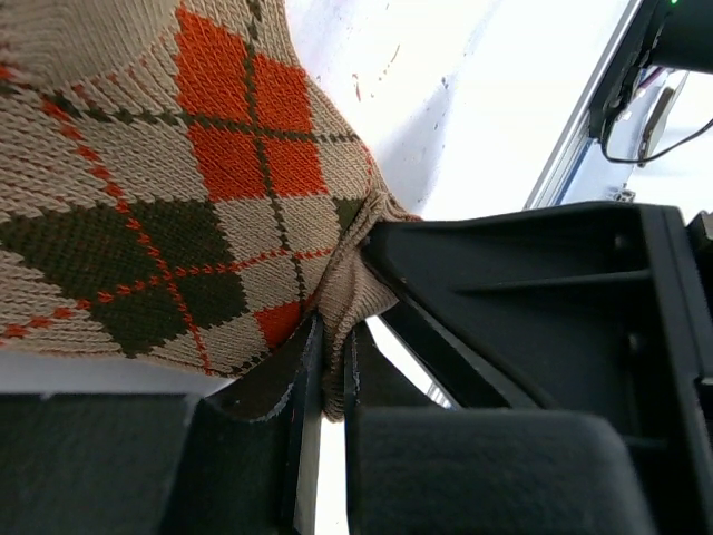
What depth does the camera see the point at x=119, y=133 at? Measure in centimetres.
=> 7.7 cm
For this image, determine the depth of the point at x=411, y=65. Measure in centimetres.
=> 14.2 cm
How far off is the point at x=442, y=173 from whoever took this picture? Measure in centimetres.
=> 19.2 cm
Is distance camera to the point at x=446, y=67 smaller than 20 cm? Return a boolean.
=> true
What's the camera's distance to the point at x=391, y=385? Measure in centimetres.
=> 8.6 cm
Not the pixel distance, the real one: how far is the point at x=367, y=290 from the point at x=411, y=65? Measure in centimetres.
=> 7.5 cm
